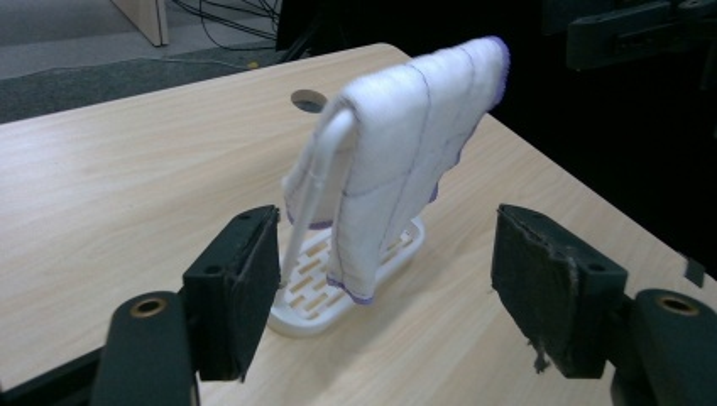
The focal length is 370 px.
Input: The spot at pixel (389, 234) is further than the cloth at (406, 144) by how much, in m?
Output: 0.05 m
